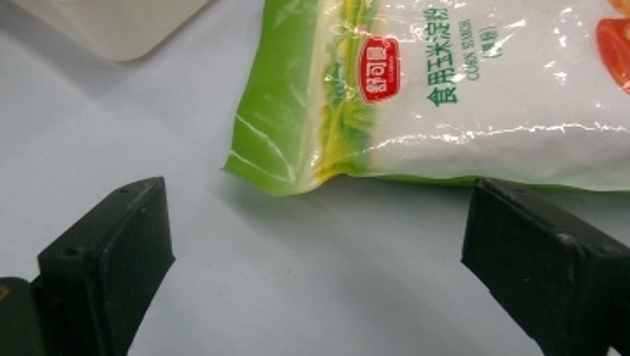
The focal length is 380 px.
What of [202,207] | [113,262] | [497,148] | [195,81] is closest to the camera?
[113,262]

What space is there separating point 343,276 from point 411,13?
0.13 metres

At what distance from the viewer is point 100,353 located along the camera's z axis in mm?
63

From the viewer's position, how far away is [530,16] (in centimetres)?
16.8

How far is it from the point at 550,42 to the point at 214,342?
17.5 centimetres

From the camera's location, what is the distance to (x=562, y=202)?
151 mm

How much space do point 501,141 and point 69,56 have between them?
24.4 centimetres

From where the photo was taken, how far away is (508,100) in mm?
148

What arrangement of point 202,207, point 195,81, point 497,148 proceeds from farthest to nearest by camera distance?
point 195,81 → point 202,207 → point 497,148

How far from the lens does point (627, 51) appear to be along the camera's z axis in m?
0.15

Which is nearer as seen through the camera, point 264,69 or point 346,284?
point 346,284

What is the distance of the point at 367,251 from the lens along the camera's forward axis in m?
0.15

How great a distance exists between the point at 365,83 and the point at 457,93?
39 mm

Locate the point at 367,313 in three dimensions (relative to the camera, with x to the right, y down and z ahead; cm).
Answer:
(1.9, 4.8, 13.6)

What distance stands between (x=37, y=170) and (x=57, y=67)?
0.08 m

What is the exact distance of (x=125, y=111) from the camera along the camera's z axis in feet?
0.66

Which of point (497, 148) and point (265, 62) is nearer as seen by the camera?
point (497, 148)

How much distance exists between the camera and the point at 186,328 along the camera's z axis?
0.14m

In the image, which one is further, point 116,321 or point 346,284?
point 346,284

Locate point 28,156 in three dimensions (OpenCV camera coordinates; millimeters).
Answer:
(-149, -11, 190)

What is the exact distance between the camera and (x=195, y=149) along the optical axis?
7.16 inches

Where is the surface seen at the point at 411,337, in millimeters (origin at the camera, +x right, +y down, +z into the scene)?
(33, 55, 131)

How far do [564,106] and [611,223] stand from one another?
0.160 feet
